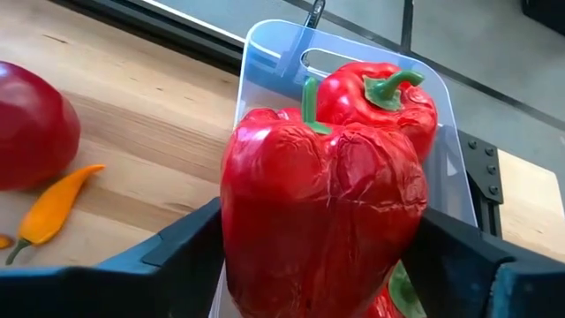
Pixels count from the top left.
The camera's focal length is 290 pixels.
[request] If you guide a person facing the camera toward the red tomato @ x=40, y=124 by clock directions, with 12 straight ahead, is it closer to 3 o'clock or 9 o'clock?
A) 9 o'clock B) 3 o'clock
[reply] B) 3 o'clock
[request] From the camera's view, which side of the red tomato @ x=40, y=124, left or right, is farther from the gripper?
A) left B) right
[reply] A) left
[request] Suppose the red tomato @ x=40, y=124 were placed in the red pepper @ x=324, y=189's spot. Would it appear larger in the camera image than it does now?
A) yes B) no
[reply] A) yes
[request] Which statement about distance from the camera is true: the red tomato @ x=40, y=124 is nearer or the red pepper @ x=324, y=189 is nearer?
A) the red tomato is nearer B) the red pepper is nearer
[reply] B) the red pepper is nearer
